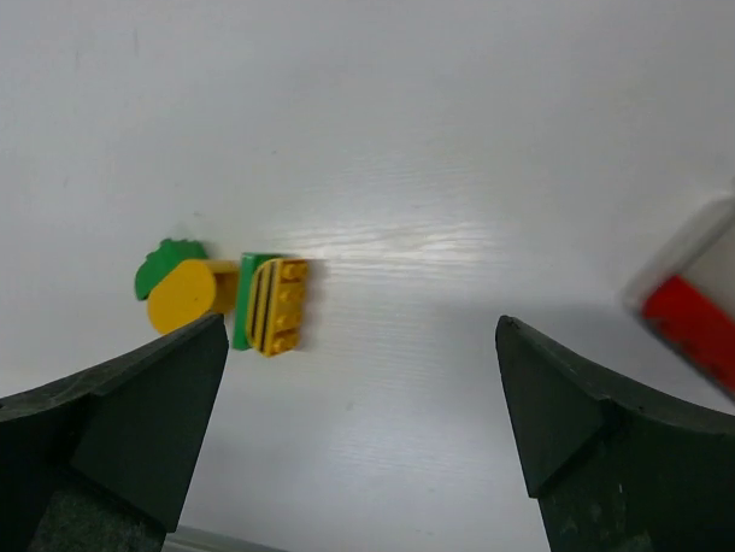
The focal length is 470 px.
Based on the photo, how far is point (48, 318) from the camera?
1.349 ft

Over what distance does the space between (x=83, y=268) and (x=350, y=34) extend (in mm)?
285

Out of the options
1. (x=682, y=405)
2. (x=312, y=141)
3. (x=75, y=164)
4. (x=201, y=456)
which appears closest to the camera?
(x=682, y=405)

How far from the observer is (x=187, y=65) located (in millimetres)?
352

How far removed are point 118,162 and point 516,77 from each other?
0.306 metres

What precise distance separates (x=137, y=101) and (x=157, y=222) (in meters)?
0.097

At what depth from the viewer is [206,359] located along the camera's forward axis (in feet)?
0.444

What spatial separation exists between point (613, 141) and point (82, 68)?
40.8 centimetres

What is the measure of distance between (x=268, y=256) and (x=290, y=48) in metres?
0.143

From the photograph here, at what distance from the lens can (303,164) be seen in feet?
1.046

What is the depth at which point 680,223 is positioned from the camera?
0.241 m

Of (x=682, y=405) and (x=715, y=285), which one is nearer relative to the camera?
(x=682, y=405)

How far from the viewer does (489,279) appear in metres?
0.277

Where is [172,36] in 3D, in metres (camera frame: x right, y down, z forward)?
(-0.148, -0.182, 0.356)

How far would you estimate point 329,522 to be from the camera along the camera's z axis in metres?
0.320

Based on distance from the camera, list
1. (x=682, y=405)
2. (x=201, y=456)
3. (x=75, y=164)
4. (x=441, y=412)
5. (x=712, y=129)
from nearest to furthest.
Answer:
1. (x=682, y=405)
2. (x=712, y=129)
3. (x=441, y=412)
4. (x=201, y=456)
5. (x=75, y=164)

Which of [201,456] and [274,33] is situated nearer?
[274,33]

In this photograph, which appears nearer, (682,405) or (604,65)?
(682,405)

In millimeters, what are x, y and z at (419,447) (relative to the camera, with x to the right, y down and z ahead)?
(33, 107, 295)

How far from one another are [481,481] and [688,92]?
24.4 cm

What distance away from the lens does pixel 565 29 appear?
258 mm

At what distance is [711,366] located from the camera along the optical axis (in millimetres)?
216

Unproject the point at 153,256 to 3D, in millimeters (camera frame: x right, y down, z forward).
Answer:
(-148, -14, 328)
